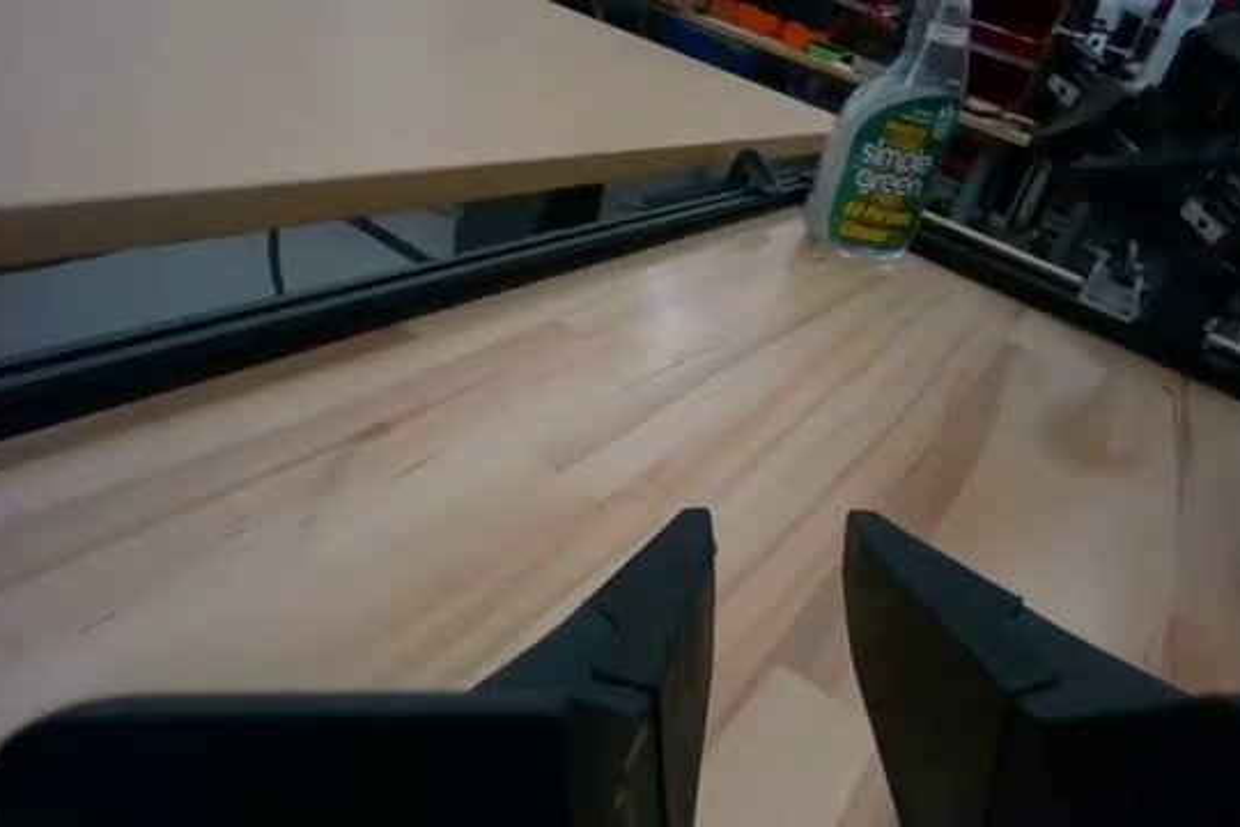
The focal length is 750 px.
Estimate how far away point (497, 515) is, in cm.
29.1
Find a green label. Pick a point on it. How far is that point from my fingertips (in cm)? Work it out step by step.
Where the fingertips would meet: pixel (796, 551), depth ~ 11.0 cm
Green label: pixel (901, 138), depth ~ 62.4 cm
Ahead = object depth - fingertip depth = 62.4 - 11.0 = 51.4 cm
Right of the fingertips ~ 13.6 cm
Down from the fingertips ~ -25.7 cm
Total distance = sqrt(ahead**2 + right**2 + down**2) = sqrt(51.4**2 + 13.6**2 + (-25.7)**2) = 59.1 cm
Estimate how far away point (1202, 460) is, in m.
0.51
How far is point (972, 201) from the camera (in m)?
3.42
